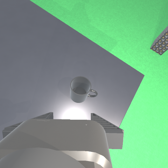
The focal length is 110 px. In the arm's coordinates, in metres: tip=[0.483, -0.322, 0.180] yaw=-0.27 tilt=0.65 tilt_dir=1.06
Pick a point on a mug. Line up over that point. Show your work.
Mug: at (80, 88)
Going straight down, the gripper lands at: (70, 127)
Gap right in the picture ~ 0.033 m
Gap up in the picture ~ 0.163 m
Picture right, in the arm's axes = (cos(yaw), sin(yaw)) = (cos(-0.27), sin(-0.27)) = (0.964, -0.267)
Picture up, in the arm's axes = (-sin(yaw), cos(yaw)) = (0.267, 0.964)
Move = gap right * picture right + gap up * picture up = 0.033 * (0.964, -0.267) + 0.163 * (0.267, 0.964) = (0.075, 0.148) m
New position = tip + move = (0.483, -0.322) + (0.075, 0.148) = (0.558, -0.174) m
Distance to move = sqrt(0.075**2 + 0.148**2) = 0.166 m
Lined up before moving (within 0.02 m)? 0.166 >= 0.02, so no
